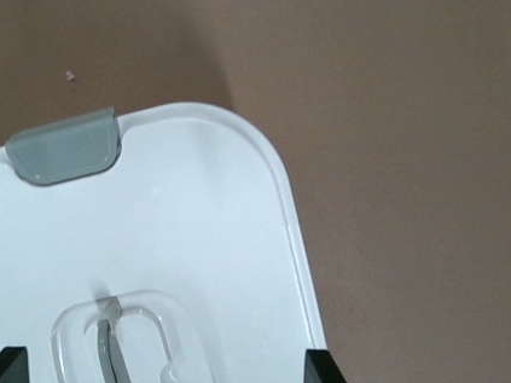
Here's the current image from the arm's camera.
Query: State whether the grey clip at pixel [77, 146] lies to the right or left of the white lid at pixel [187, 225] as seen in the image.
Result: left
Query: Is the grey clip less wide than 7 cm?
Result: yes
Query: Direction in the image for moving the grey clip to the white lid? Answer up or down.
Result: down
